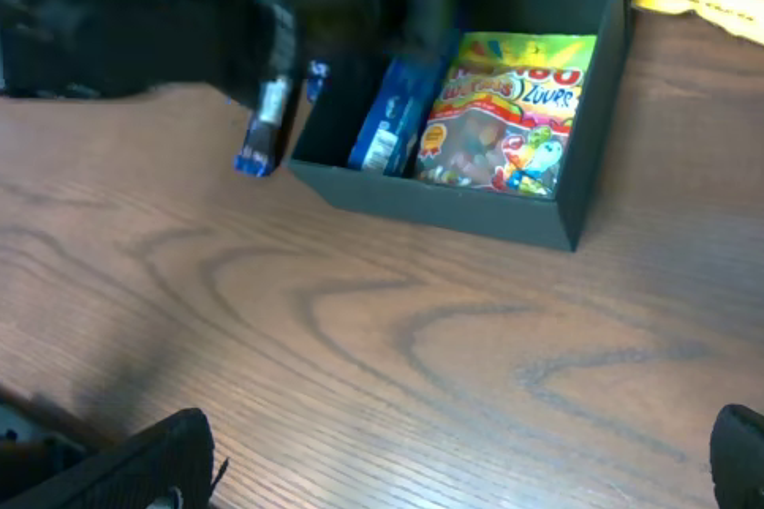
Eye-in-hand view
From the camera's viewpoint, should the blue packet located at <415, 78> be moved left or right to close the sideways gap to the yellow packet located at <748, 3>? Right
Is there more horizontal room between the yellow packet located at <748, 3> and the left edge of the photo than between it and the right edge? Yes
